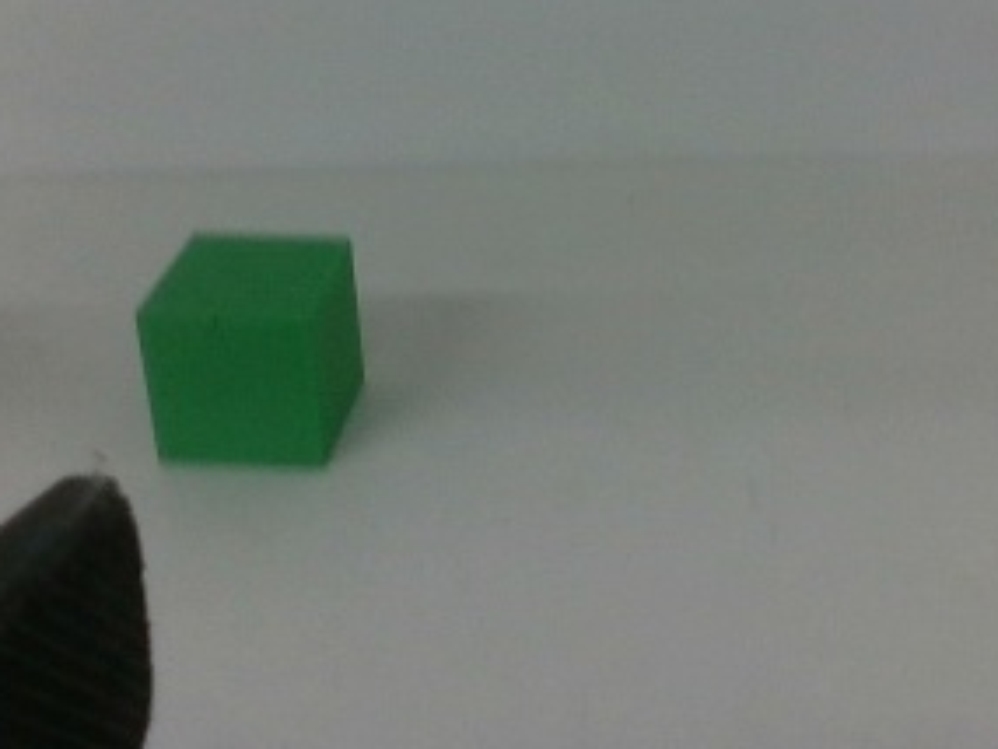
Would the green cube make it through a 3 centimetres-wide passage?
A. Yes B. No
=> B
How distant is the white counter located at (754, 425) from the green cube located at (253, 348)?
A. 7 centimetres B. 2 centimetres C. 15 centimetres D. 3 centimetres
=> C
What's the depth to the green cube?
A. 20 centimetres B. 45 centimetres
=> B
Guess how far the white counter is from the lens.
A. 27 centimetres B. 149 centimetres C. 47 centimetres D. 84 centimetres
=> C
